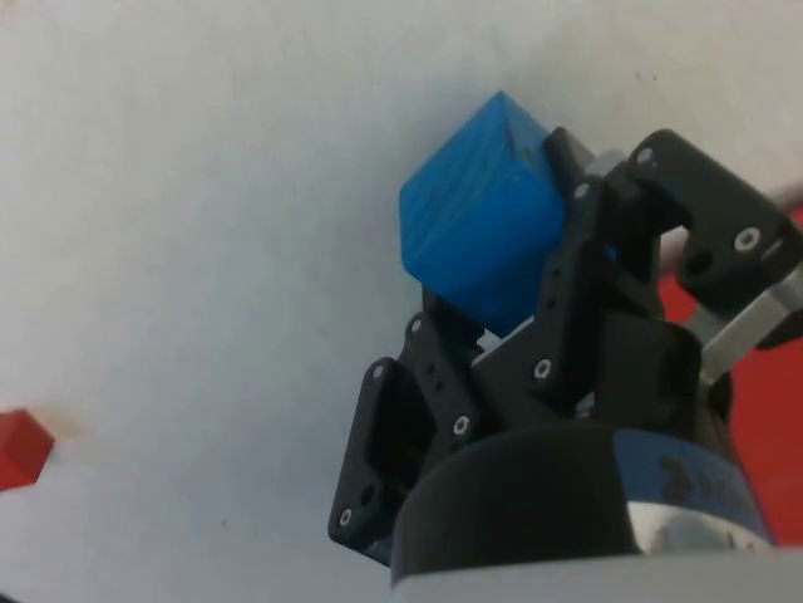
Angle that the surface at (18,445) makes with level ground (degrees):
89 degrees
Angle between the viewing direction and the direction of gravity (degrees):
39 degrees
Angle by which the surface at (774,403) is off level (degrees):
1 degree
